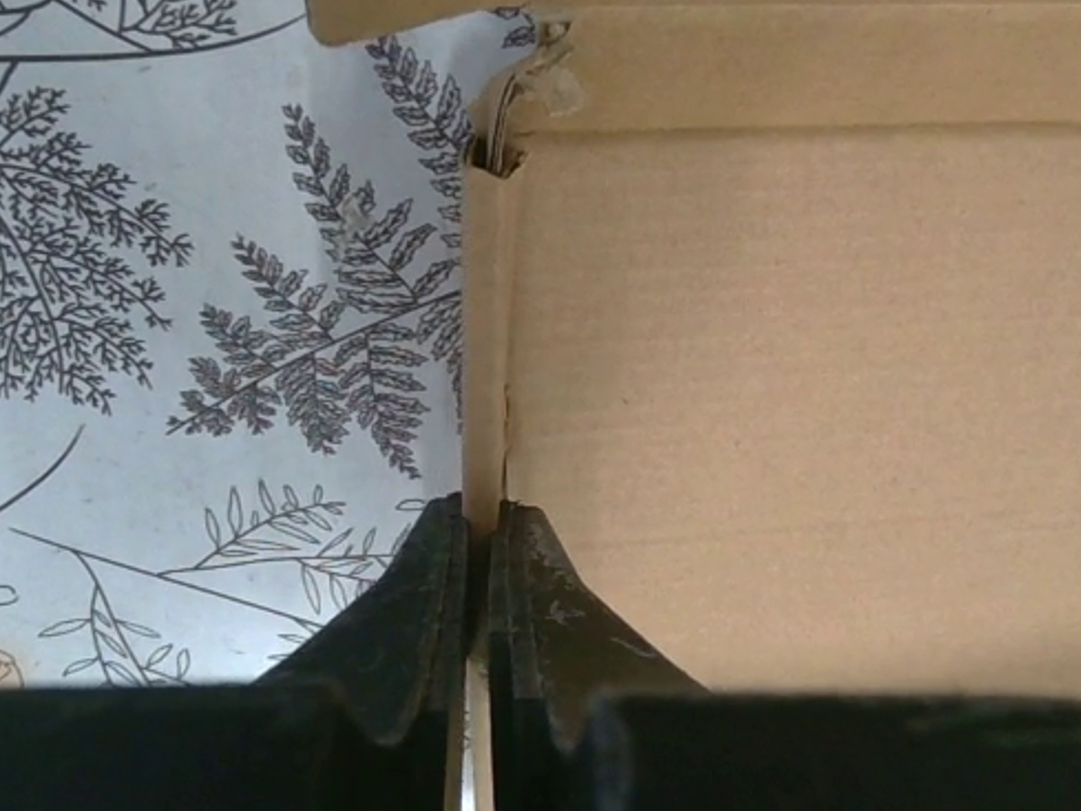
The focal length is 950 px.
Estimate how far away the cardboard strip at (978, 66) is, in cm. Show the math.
Real size ≈ 1.7 cm
Edges: (977, 7), (979, 122)
Size in pixels = √((979 - 977)² + (122 - 7)²) = 115 px
Depth = focal length · real size / size in pixels = 950 · 1.7 / 115 = 14.0 cm
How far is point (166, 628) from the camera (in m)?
0.165
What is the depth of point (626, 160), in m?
0.143
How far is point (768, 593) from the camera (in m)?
0.175
